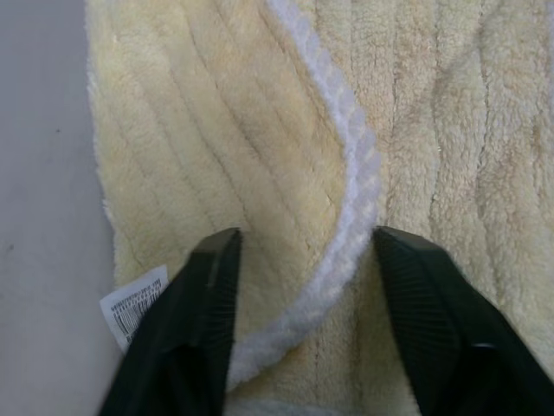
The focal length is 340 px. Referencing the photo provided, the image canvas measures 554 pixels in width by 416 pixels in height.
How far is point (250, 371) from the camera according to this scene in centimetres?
9.2

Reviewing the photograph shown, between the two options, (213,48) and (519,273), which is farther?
(213,48)

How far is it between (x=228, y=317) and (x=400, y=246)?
0.155 feet

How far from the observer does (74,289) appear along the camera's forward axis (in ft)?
0.426

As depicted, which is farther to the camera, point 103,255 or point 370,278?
point 103,255

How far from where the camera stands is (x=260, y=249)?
99 mm

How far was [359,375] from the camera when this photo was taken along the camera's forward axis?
0.090 m

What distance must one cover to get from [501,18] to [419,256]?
0.242 ft

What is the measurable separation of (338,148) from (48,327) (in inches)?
5.07

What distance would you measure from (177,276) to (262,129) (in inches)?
2.05

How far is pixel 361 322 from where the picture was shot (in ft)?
0.301

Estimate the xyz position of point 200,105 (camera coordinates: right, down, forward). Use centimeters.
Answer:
(-2.5, -3.4, 11.2)

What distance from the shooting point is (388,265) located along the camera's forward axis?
93 millimetres

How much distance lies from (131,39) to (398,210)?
0.355 ft

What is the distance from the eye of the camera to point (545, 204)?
0.286 feet

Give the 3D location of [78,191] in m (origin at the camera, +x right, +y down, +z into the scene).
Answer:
(-0.079, -0.007, 0.135)

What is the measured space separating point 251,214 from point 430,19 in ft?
0.260

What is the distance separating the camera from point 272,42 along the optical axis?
11.1 centimetres

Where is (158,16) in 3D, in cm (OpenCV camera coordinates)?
(-4.2, -6.9, 11.9)

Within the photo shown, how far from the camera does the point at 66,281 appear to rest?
0.131 metres
